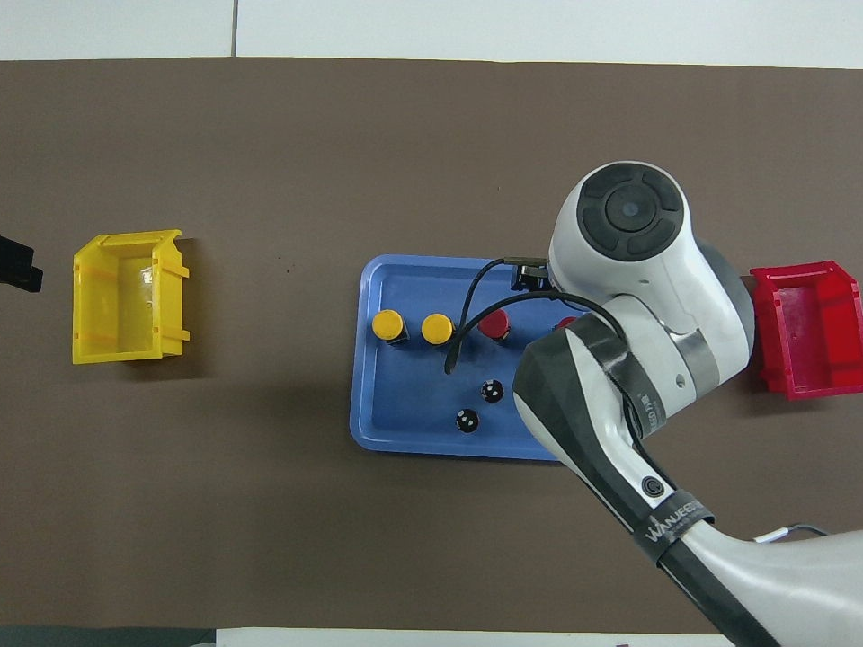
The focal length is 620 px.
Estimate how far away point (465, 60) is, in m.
0.90
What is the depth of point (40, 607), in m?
0.81
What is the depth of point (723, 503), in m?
0.83
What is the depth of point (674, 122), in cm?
88.7
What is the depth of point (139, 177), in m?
0.88
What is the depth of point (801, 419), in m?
0.84
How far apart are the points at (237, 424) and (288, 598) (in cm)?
24.0
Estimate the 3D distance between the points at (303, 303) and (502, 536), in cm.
42.1
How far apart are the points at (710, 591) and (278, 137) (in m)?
0.81
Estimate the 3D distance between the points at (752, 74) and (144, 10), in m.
0.90
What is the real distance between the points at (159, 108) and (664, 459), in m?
0.87
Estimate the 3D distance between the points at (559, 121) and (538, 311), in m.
0.28
